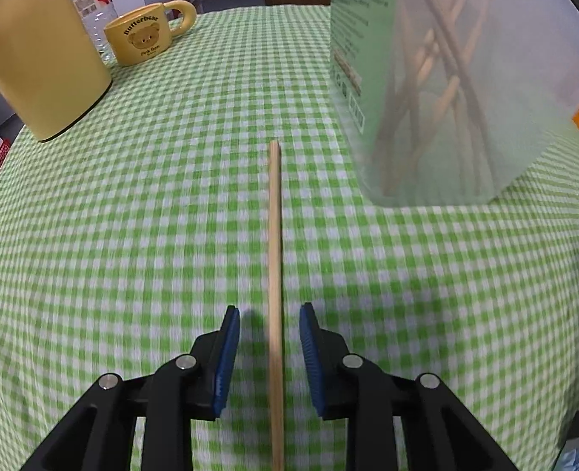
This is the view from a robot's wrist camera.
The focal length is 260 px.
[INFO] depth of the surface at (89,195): 17.4 cm
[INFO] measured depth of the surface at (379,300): 14.2 cm
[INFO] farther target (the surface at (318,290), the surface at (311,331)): the surface at (318,290)
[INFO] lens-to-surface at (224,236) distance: 15.7 cm
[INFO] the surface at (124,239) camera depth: 15.6 cm
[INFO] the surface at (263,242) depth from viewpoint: 15.6 cm
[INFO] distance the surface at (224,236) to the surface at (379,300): 10.0 cm
